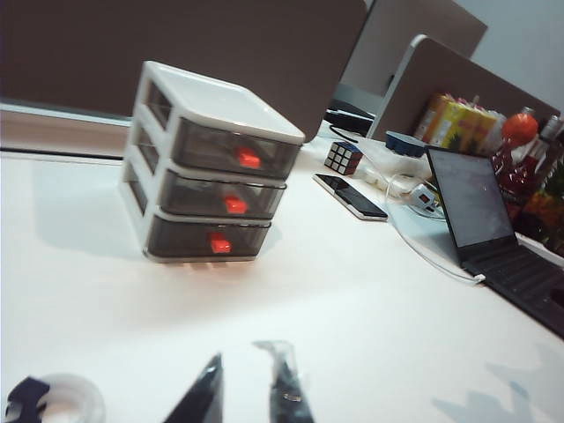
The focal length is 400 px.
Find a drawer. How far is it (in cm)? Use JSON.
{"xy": [212, 164], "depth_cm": 38.3}
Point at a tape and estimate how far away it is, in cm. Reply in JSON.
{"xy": [53, 401], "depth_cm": 24.8}
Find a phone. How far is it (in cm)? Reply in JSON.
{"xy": [352, 196], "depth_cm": 78.6}
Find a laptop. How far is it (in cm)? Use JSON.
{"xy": [480, 207], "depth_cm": 80.5}
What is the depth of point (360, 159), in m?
0.92
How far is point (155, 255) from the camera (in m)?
0.40
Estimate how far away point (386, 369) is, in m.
0.39
